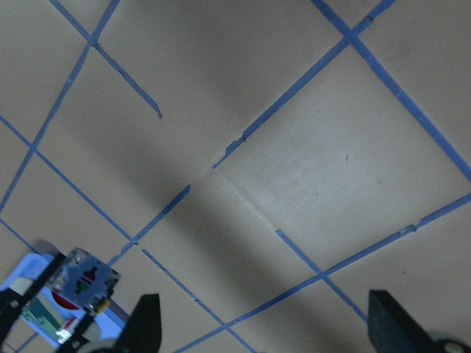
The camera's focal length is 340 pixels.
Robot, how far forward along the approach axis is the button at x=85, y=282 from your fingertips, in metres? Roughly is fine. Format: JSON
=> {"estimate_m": 0.07}
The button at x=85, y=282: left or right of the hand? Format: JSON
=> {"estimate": "left"}
